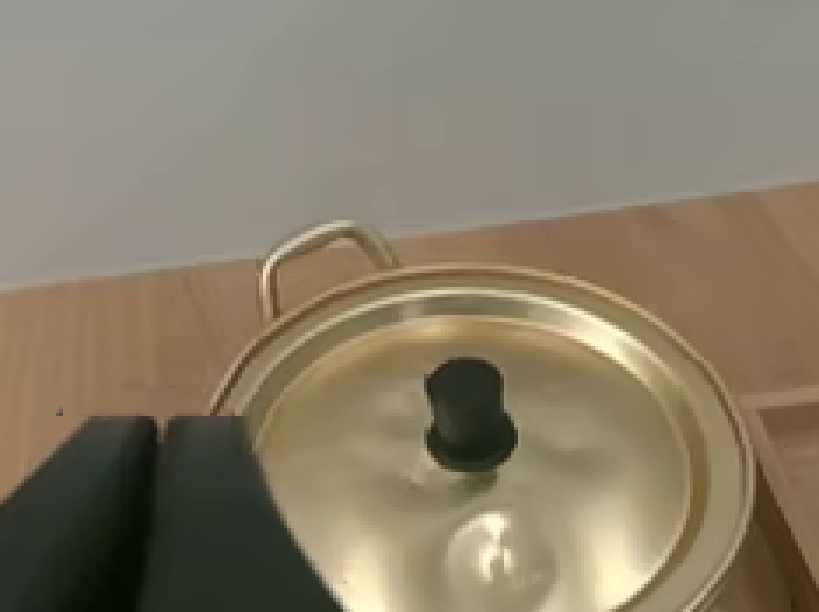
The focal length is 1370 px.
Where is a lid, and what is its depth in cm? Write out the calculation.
Location: (502, 452)
Opposite edges: (228, 381), (727, 564)
Size in pixels = sqrt((727 - 228)^2 + (564 - 381)^2) = 531 px
Real size: about 16.4 cm
Distance = focal length * real size / size in pixels = 1370 * 16.4 / 531 = 42.3 cm
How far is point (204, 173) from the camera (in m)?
0.592
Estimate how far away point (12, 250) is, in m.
0.605
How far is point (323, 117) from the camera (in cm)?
58.2
